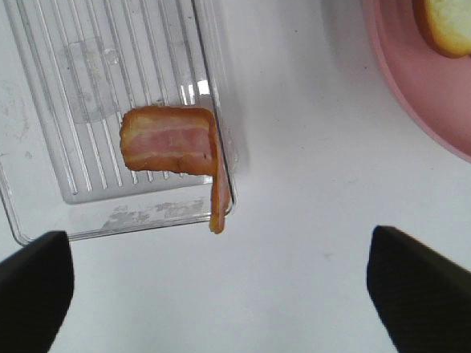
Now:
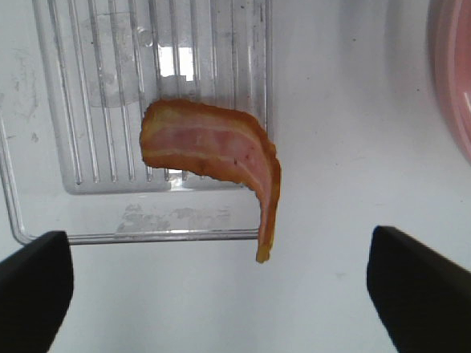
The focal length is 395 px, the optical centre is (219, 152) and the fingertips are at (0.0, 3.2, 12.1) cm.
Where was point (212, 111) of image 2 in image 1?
[177, 113]
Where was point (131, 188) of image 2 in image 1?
[121, 193]
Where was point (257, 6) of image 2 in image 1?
[203, 15]
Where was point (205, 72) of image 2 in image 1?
[167, 79]
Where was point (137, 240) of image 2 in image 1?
[119, 231]
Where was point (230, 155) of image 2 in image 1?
[199, 150]
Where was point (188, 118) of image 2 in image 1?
[159, 122]
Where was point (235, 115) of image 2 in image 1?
[195, 112]
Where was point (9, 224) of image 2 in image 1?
[10, 230]
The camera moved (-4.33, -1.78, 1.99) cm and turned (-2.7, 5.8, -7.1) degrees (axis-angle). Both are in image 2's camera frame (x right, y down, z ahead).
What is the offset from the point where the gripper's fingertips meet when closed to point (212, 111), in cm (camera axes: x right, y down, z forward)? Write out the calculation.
Match in image 1: (177, 113)
Lens distortion: small
Corrected for the turn = (177, 113) rotated by (2.7, -5.8, 7.1) degrees = (142, 86)
Shift in x = 142 − 212 = -70 px
Pixels from centre = 142 − 219 = -77 px
Depth = (focal length × move right − pixels from centre × move ahead) / shift = (395 × (-4.33) − (-77) × 1.99) / (-70) = (-1710.35 − (-153.23)) / (-70) = -1557.12 / (-70) = 22.2 cm
Right of the camera = (x − centre x) × depth / focal length = (212 − 219) × 22.2 / 395 = -0.4 cm
Down from the camera = (y − centre y) × depth / focal length = (111 − 152) × 22.2 / 395 = -2.3 cm
Offset = (right, down, depth) − fingertips = (-0.4, -2.3, 22.2) − (0.0, 3.2, 12.1) = (-0.4, -5.5, 10.1) cm
Would closing now pinch that exact spot? no
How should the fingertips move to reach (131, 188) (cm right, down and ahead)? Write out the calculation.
Match in image 1: (121, 193)
Lens distortion: small
Corrected for the turn = (121, 193) rotated by (2.7, -5.8, 7.1) degrees = (74, 160)
Shift in x = 74 − 131 = -57 px
Pixels from centre = 74 − 219 = -145 px
Depth = (focal length × move right − pixels from centre × move ahead) / shift = (395 × (-4.33) − (-145) × 1.99) / (-57) = (-1710.35 − (-288.55)) / (-57) = -1421.8 / (-57) = 24.9 cm
Right of the camera = (x − centre x) × depth / focal length = (131 − 219) × 24.9 / 395 = -5.5 cm
Down from the camera = (y − centre y) × depth / focal length = (188 − 152) × 24.9 / 395 = 2.3 cm
Offset = (right, down, depth) − fingertips = (-5.5, 2.3, 24.9) − (0.0, 3.2, 12.1) = (-5.5, -0.9, 12.8) cm
Would closing now pinch that exact spot? no
